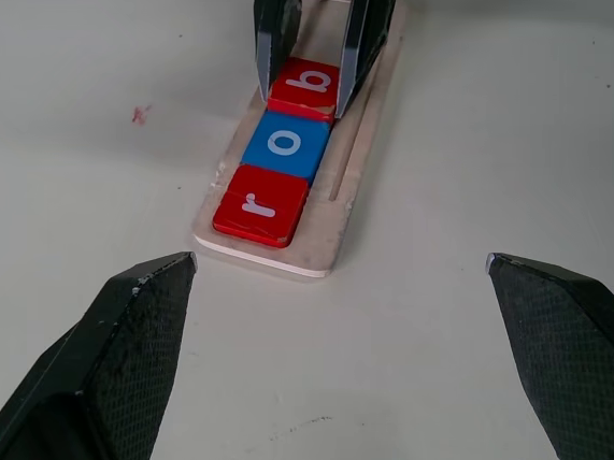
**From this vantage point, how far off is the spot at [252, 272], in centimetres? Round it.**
approx. 17 cm

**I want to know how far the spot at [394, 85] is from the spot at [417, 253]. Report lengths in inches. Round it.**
approx. 4 in

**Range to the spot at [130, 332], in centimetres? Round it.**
approx. 7 cm

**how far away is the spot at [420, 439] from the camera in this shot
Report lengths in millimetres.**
approx. 135 mm

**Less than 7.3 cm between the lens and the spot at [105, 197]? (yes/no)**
no

